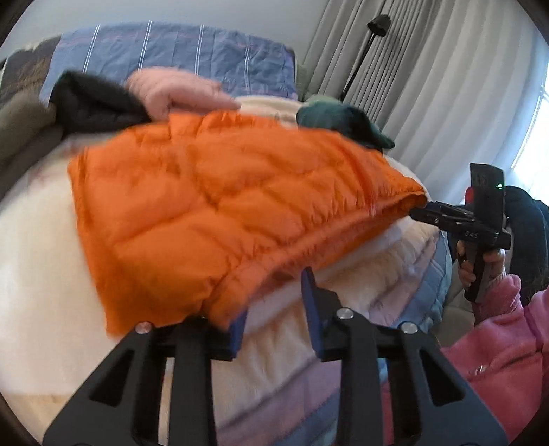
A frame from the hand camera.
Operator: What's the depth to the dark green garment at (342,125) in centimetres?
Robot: Around 55.0 centimetres.
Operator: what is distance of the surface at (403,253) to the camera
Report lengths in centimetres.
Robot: Around 30.8 centimetres.
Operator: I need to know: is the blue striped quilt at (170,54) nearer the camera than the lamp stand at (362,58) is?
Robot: Yes.
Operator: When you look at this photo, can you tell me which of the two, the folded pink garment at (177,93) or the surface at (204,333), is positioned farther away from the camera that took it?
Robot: The folded pink garment at (177,93).
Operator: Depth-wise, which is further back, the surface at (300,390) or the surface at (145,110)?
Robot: The surface at (145,110).
